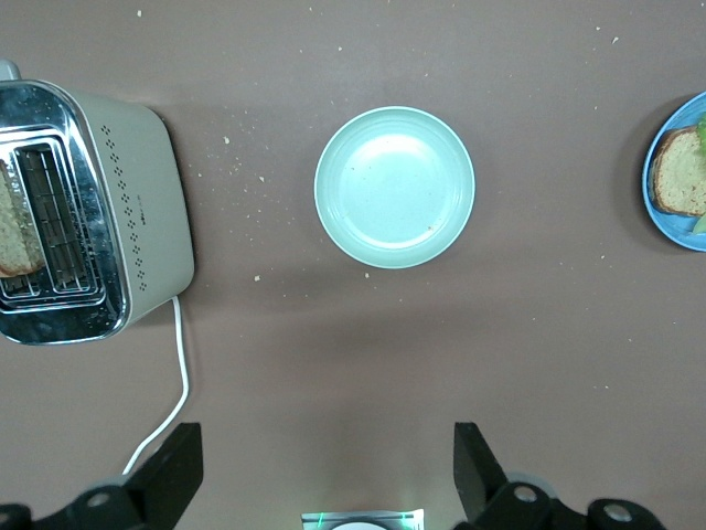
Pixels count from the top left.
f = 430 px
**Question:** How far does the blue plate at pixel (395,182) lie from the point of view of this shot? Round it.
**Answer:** 0.54m

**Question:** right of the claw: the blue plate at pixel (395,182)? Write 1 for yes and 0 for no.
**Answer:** 1

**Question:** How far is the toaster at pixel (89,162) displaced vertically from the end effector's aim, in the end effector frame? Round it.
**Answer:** up by 0.14m

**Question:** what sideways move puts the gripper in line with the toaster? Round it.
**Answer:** left by 0.23m

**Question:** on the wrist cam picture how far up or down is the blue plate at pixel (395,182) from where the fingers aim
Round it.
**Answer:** up by 0.14m

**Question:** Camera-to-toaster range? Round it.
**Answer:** 0.38m

